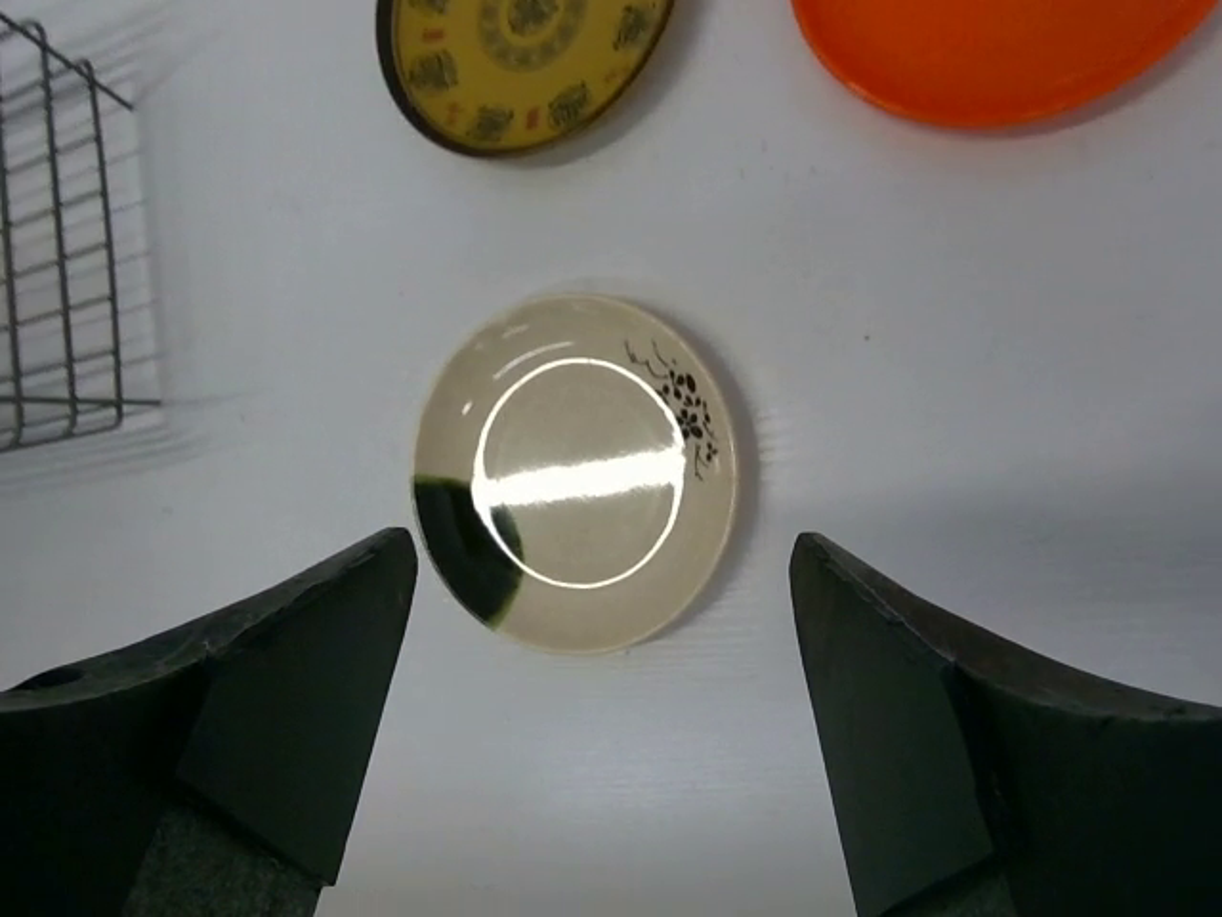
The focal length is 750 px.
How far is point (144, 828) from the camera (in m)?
0.068
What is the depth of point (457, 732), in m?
0.353
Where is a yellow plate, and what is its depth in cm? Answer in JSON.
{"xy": [499, 77], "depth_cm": 34.3}
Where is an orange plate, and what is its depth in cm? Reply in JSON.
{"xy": [940, 62], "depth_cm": 27.3}
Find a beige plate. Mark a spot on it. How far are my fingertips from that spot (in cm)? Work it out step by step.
Where the fingertips would meet: pixel (598, 549), depth ≈ 14.9 cm
Beige plate: pixel (575, 482), depth ≈ 33.1 cm
Ahead = object depth − fingertip depth = 33.1 − 14.9 = 18.2 cm
Right of the fingertips ≈ -1.7 cm
Down from the fingertips ≈ -0.6 cm
Straight-line distance = √(ahead² + right² + down²) = √(18.2² + (-1.7)² + (-0.6)²) = 18.3 cm
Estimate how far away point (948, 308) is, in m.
0.279
